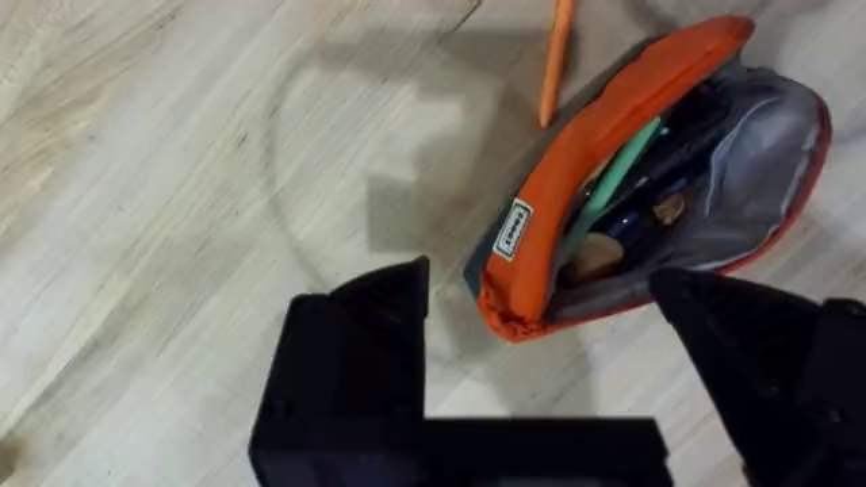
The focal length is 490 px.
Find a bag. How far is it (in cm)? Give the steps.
Pixel: (720, 129)
Edge pixels: (501, 334), (783, 78)
Span in the image = sqrt((783 - 501)^2 + (334 - 78)^2) = 381 px
Actual span: about 21.7 cm
Distance from the camera = focal length * actual span / span in the image = 490 * 21.7 / 381 = 27.9 cm
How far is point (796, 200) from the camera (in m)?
0.249
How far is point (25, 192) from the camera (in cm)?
34.8
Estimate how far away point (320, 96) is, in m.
0.332
